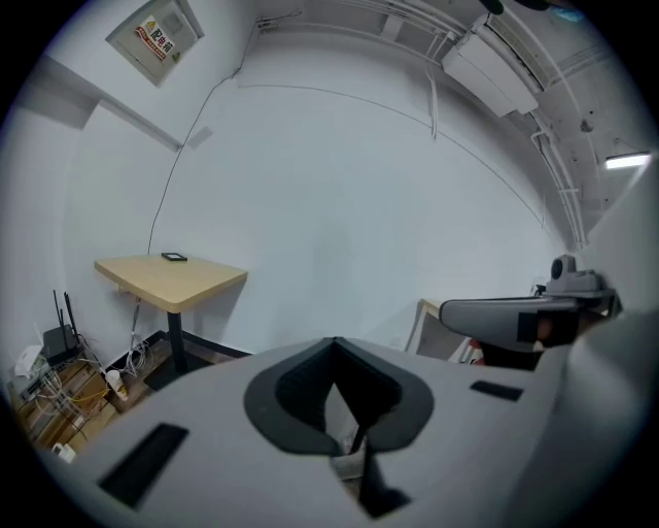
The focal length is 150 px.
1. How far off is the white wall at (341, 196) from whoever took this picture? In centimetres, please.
83.2
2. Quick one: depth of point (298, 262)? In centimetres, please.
86.1
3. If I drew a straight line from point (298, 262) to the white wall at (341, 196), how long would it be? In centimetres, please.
44.6
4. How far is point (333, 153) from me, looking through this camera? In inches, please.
31.1
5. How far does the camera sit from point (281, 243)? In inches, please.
32.9
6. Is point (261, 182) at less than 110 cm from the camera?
yes
